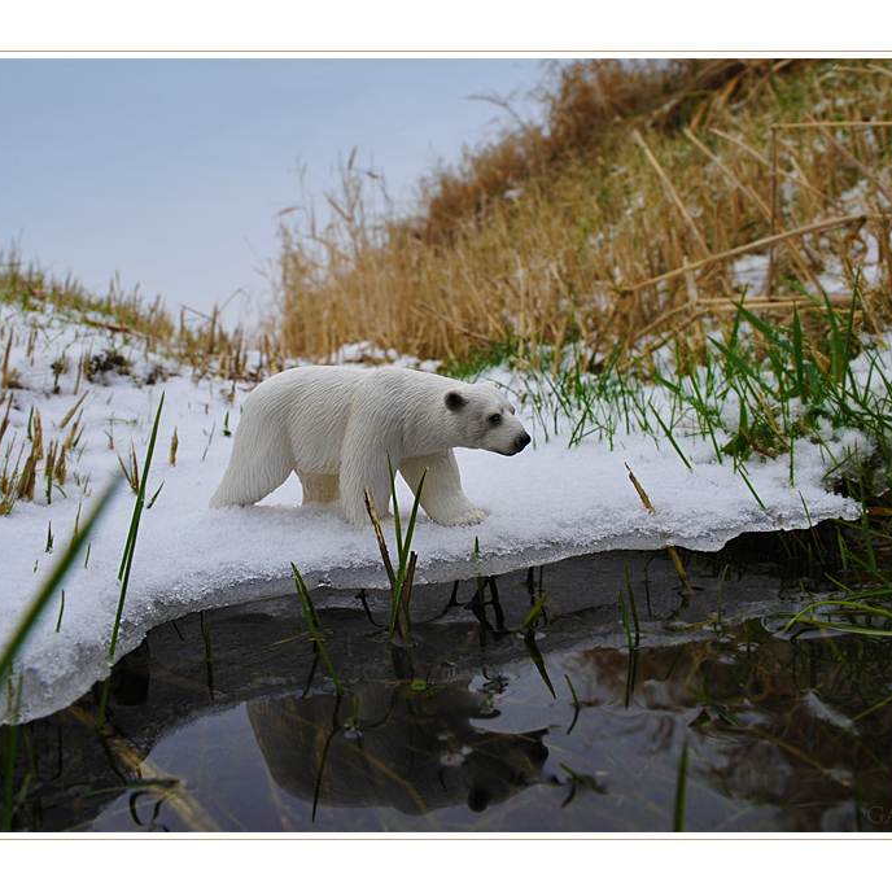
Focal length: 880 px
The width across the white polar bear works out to 56 millimeters.
